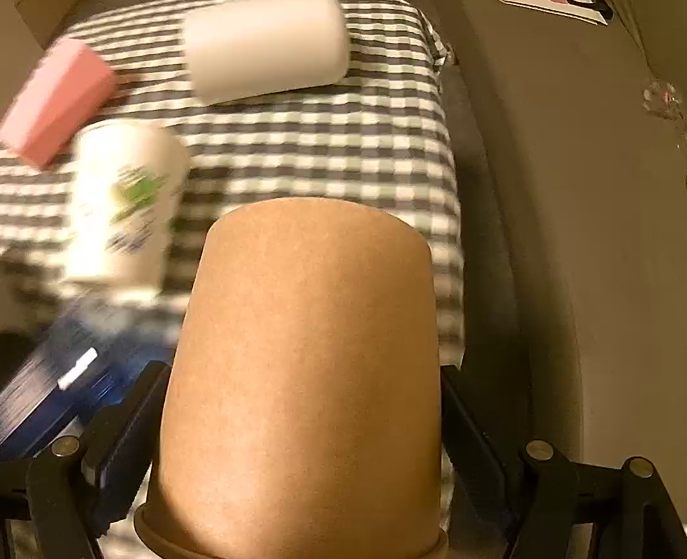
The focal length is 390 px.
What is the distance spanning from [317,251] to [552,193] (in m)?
0.50

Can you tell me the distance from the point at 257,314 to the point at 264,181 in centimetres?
16.0

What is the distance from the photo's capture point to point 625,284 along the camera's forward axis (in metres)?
0.43

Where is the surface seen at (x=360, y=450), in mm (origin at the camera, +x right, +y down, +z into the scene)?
(4, 34, 74)

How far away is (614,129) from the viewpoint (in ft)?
1.70

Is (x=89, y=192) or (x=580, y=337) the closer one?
(x=89, y=192)

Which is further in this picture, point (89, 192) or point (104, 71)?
point (104, 71)

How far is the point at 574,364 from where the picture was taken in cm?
41.4

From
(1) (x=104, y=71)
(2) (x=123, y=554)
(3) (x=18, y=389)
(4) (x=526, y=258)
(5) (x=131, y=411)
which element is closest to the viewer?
(5) (x=131, y=411)

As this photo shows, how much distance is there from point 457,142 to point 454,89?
185mm

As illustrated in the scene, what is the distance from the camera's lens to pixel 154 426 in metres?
0.08

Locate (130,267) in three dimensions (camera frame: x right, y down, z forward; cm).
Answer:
(-9.8, -0.5, 16.3)

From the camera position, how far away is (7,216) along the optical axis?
21.7cm

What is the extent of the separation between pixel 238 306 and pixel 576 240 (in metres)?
0.50

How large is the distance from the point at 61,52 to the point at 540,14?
0.85 meters

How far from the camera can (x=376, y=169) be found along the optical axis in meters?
0.23

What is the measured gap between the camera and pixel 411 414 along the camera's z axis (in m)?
0.08

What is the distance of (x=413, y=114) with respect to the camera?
0.25 m

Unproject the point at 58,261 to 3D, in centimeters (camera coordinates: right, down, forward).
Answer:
(-18.4, -1.0, 20.7)

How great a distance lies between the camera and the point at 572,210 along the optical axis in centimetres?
47.1

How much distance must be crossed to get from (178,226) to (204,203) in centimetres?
2.1

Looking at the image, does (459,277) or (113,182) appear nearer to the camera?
(113,182)

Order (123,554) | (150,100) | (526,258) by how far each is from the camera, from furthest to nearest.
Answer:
(526,258)
(150,100)
(123,554)
